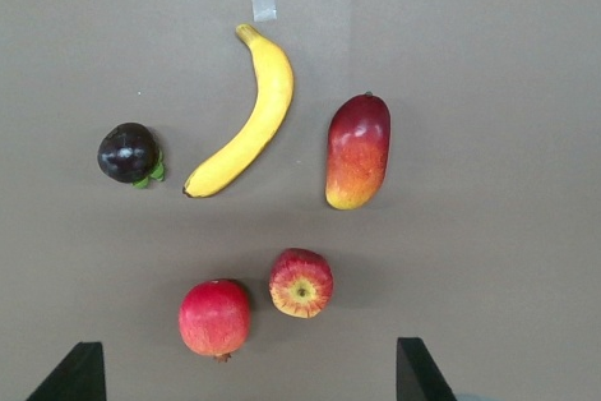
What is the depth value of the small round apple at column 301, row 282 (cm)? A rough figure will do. approximately 50 centimeters
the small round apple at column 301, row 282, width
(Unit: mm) approximately 64 millimeters
